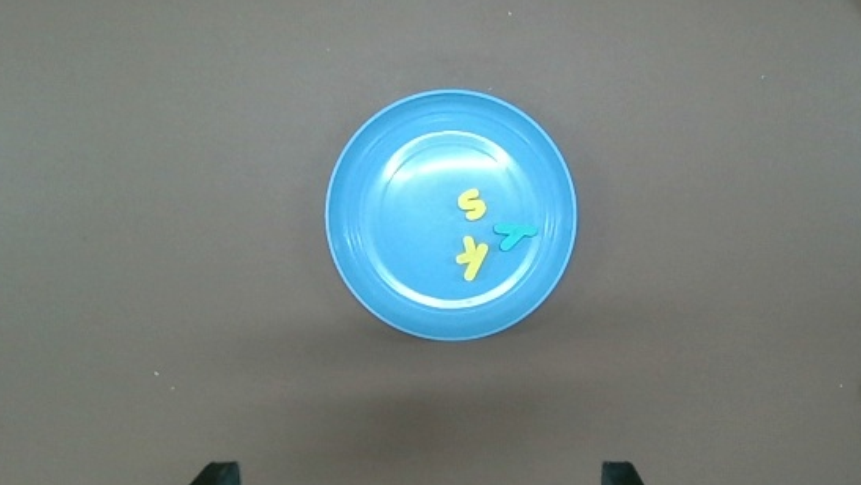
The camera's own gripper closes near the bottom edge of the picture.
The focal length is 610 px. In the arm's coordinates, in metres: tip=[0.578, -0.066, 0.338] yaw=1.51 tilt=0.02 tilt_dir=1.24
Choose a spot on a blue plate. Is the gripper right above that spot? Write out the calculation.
Blue plate: at (450, 194)
Spot straight below the gripper: (439, 282)
Offset right in the picture ~ 0.011 m
Offset up in the picture ~ 0.072 m
Picture right, in the arm's axes = (cos(yaw), sin(yaw)) = (cos(1.51), sin(1.51)) = (0.061, 0.998)
Picture up, in the arm's axes = (-sin(yaw), cos(yaw)) = (-0.998, 0.061)
Move = offset right * picture right + offset up * picture up = 0.011 * (0.061, 0.998) + 0.072 * (-0.998, 0.061) = (-0.071, 0.015) m
Goal = tip + move = (0.578, -0.066) + (-0.071, 0.015) = (0.507, -0.051) m
Distance to move = sqrt((-0.071)**2 + 0.015**2) = 0.073 m
Lined up (within 0.02 m)? 0.073 >= 0.02, so no
